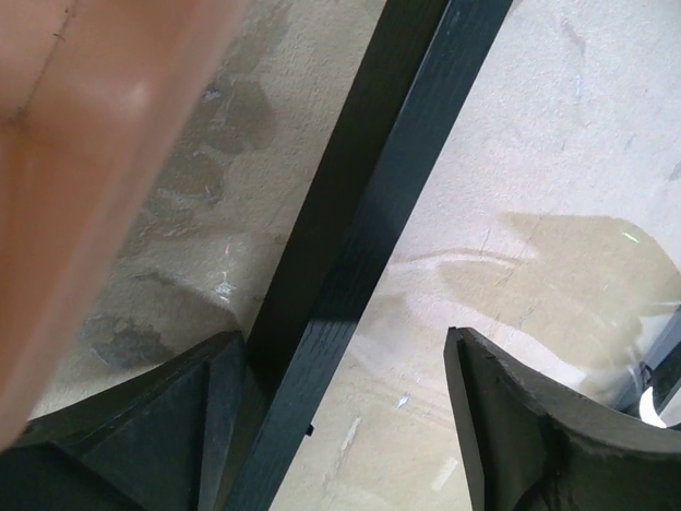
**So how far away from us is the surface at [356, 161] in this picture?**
approx. 0.130 meters

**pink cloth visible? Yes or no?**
no

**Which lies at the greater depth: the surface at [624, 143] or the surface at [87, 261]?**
the surface at [624, 143]

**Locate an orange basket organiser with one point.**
[11, 211]

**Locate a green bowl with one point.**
can't see any green bowl

